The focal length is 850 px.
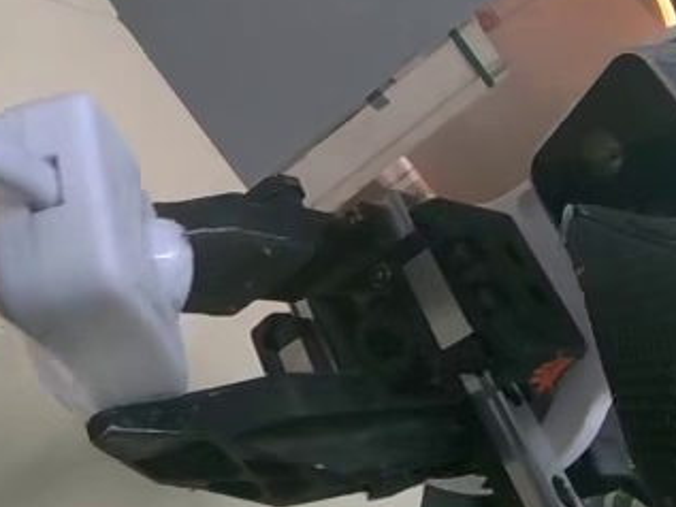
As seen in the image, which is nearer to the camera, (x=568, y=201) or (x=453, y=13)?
(x=568, y=201)

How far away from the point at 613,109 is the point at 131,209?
95 mm

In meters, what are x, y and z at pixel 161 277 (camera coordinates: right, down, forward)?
(-0.022, 0.003, 0.101)

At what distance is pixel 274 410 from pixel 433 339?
4.6cm

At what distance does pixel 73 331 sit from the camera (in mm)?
90

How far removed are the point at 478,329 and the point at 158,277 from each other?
0.078 m

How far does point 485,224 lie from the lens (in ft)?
0.587

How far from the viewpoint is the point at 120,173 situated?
0.094 meters

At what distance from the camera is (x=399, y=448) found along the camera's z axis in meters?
0.153

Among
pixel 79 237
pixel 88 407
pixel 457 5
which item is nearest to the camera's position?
pixel 79 237

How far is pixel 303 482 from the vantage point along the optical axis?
14.0cm

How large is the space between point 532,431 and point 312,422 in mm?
47

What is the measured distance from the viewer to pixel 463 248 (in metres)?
0.172

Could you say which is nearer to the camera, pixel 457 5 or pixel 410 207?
pixel 410 207

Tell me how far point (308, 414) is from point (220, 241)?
35mm

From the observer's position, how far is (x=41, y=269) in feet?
0.270

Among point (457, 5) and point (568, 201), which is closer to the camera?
point (568, 201)

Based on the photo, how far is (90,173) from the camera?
8.6cm

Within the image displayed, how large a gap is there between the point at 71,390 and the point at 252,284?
0.223 ft

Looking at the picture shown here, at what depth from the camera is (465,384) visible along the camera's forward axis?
16.6 cm

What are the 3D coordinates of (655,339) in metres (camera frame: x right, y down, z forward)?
(0.030, 0.008, 0.088)

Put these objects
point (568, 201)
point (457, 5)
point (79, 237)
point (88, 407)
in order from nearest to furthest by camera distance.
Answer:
point (79, 237)
point (88, 407)
point (568, 201)
point (457, 5)

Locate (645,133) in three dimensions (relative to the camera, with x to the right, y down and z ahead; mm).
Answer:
(51, -21, 149)
